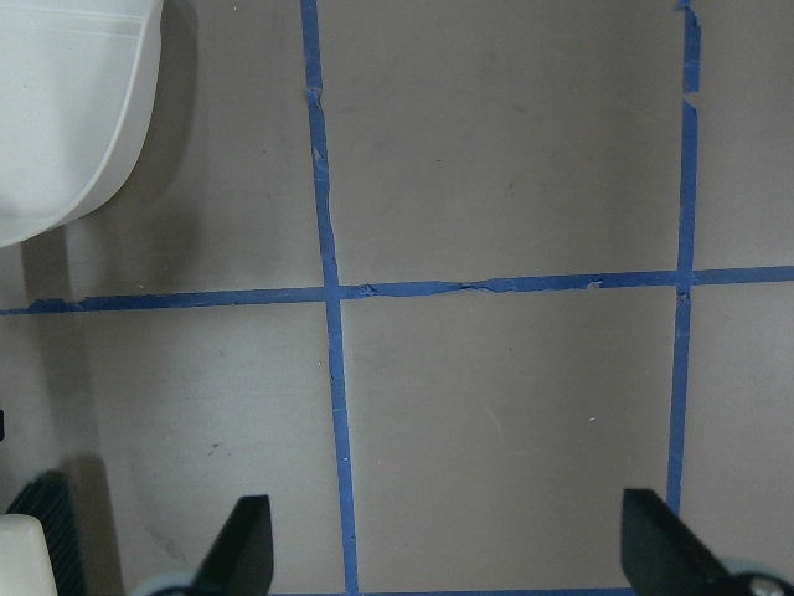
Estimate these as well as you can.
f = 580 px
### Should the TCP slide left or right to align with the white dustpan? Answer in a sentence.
Relative to the end effector, the white dustpan falls on the left.

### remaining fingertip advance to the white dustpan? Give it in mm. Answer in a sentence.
To be level with the white dustpan, the gripper must still advance 233 millimetres.

